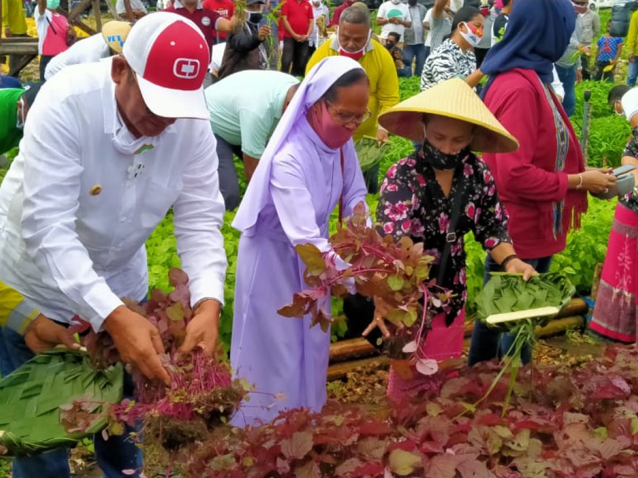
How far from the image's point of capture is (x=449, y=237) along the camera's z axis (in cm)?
304

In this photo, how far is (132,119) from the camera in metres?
2.24

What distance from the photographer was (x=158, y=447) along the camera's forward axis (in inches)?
78.3

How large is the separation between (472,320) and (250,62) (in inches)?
145

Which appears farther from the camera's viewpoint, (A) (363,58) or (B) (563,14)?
(A) (363,58)

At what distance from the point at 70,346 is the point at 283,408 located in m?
1.12

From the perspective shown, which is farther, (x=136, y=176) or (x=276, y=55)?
(x=276, y=55)

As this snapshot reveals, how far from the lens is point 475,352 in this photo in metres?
3.69

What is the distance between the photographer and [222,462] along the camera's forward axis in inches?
72.8

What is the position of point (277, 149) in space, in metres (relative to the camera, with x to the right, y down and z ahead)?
(-0.15, -0.33, 3.02)

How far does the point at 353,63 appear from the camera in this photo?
2.97 meters

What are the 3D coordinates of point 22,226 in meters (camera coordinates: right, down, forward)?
(-0.81, -0.03, 2.22)

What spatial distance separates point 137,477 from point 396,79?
390 centimetres

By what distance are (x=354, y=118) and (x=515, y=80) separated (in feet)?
3.04

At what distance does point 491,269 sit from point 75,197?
6.64 ft

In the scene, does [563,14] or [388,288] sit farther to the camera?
[563,14]

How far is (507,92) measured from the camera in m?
3.51

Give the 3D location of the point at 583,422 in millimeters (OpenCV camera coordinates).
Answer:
(701, 485, 2175)

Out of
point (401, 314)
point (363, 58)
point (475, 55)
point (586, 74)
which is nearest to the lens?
point (401, 314)

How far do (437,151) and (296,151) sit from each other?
1.68ft

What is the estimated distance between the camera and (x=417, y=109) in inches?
115

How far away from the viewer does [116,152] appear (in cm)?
230

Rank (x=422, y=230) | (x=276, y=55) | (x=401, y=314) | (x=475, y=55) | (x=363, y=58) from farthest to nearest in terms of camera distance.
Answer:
(x=276, y=55), (x=475, y=55), (x=363, y=58), (x=422, y=230), (x=401, y=314)
